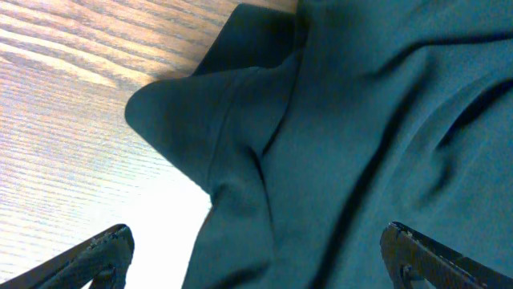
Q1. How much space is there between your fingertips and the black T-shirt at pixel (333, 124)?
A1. approximately 14.3cm

